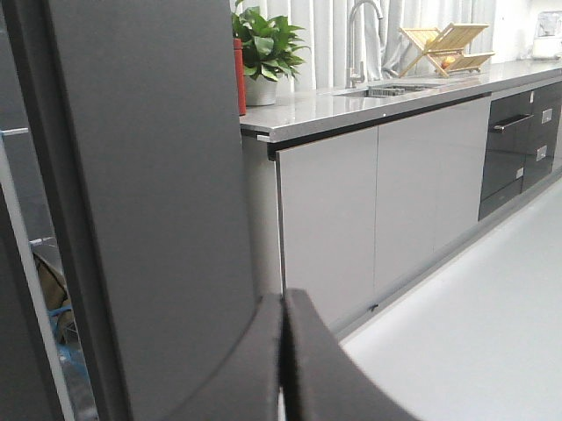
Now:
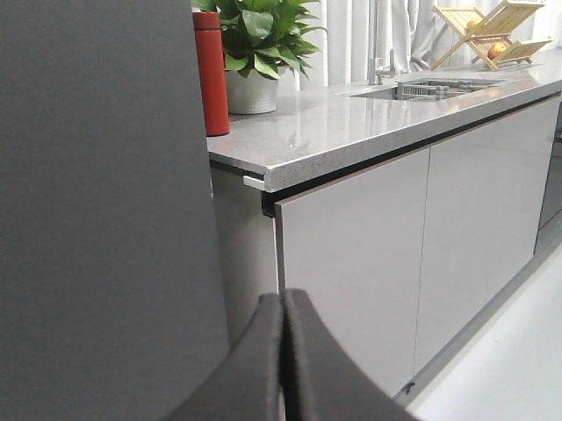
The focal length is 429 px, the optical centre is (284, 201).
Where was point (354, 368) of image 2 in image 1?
on the gripper
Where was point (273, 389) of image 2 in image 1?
on the gripper
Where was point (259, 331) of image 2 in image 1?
on the gripper
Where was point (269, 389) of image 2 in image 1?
on the gripper
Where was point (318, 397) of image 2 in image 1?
on the gripper
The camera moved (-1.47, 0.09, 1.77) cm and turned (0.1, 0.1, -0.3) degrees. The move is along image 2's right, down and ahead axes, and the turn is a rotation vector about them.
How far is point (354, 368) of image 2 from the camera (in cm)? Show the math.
In image 1: it moves with the camera, so can't triangulate
Depth: about 7.8 cm
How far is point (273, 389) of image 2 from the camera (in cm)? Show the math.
In image 1: it moves with the camera, so can't triangulate
Depth: about 7.0 cm
